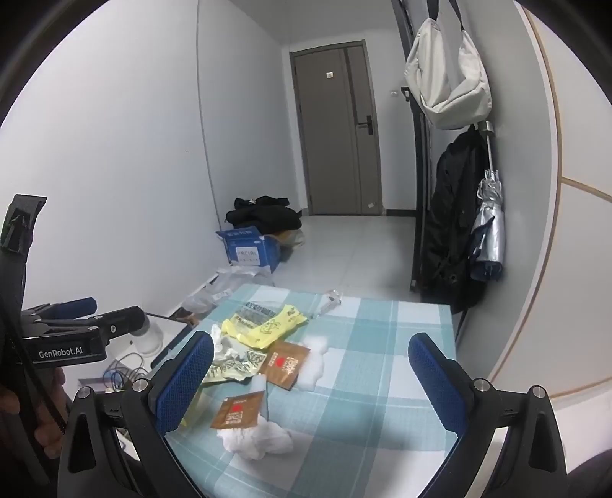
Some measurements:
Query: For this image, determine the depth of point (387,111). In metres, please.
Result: 1.847 metres
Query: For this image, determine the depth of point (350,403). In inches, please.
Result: 9.5 inches
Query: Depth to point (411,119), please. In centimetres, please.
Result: 180.4 centimetres
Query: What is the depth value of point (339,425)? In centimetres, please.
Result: 21.6 centimetres
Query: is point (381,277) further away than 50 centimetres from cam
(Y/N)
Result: Y
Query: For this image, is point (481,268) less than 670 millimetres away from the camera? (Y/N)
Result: Y
